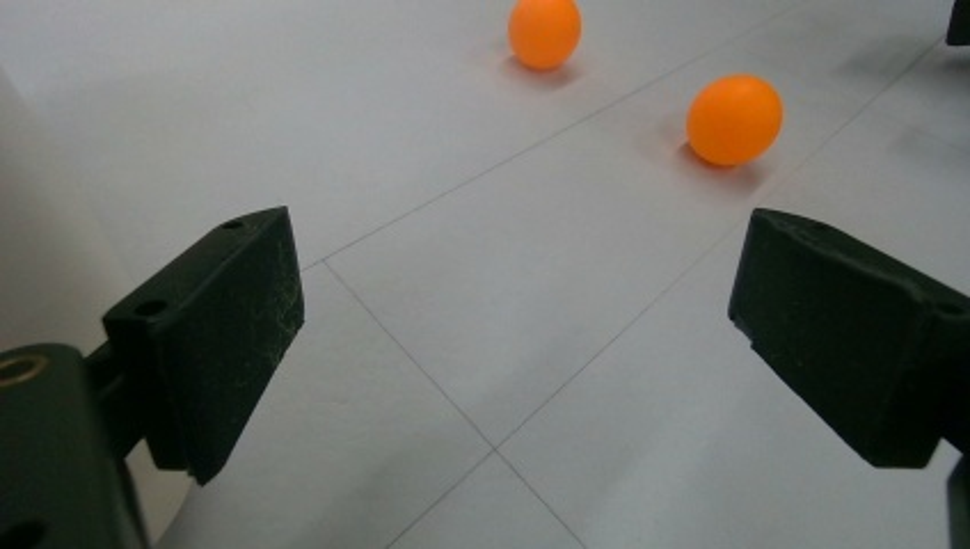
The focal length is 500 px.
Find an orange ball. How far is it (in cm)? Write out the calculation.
Pixel: (735, 115)
Edges: (734, 76), (734, 165)
Apparent size = 165 - 76 = 89 px
Real size ~ 3.9 cm
Distance = focal length * real size / apparent size = 500 * 3.9 / 89 = 21.9 cm
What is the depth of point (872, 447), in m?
0.067
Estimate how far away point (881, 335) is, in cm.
6.5
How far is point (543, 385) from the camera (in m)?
0.157
